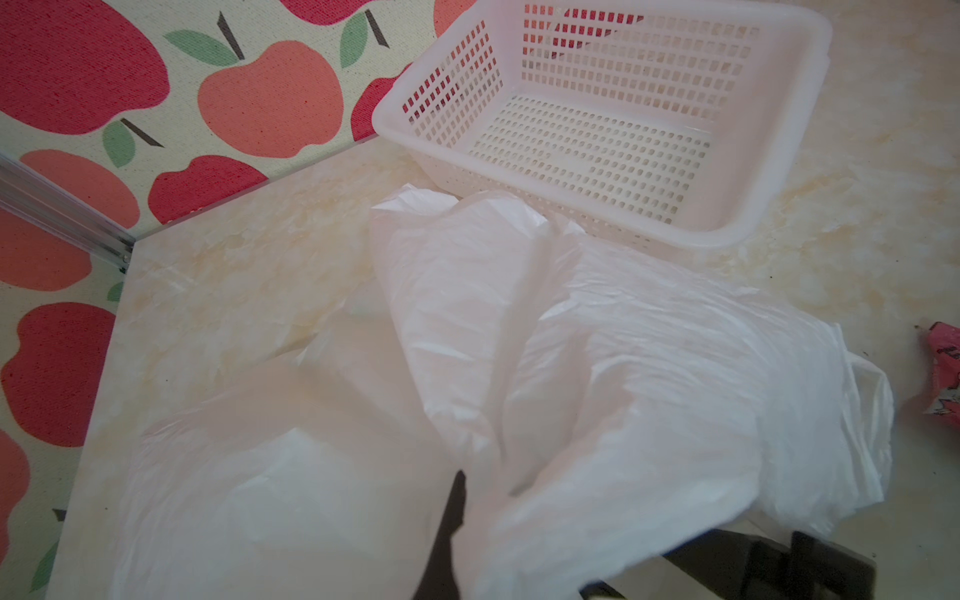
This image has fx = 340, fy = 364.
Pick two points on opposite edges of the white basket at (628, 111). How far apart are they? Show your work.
Real span: about 35.8 cm
Opposite edges: (373, 125), (806, 125)
Span in the image = 806 - 373 = 433 px
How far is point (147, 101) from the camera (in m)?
0.428
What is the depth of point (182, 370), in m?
0.389
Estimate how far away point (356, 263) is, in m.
0.408
